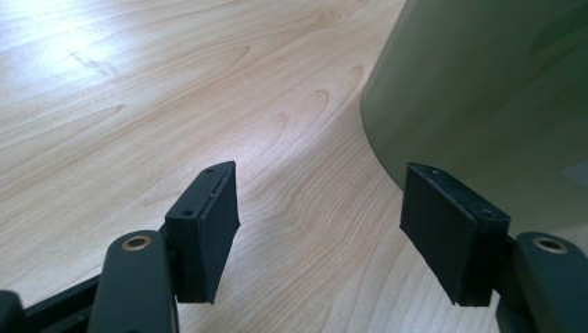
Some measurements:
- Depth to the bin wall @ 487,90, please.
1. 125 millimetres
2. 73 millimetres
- 1. 125 millimetres
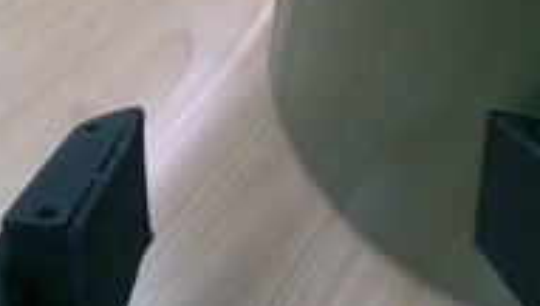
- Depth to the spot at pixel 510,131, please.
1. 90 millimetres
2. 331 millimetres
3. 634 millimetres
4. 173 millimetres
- 1. 90 millimetres
